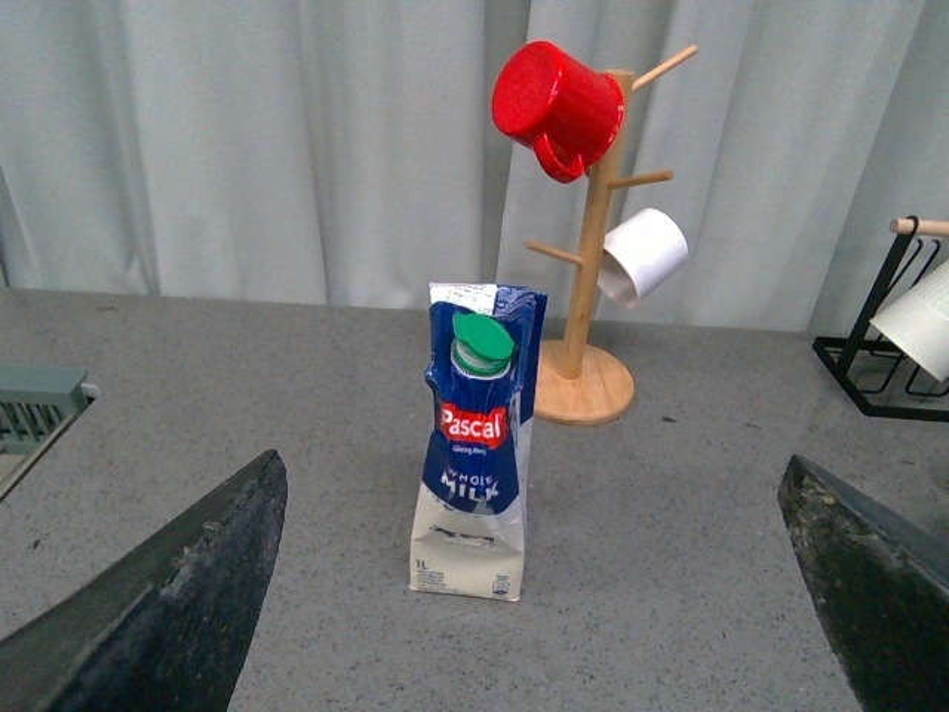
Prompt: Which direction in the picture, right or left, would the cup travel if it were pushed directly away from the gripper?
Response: Right.

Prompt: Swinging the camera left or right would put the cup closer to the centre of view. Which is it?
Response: Right.

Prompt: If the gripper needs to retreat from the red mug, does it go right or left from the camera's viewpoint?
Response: Left.

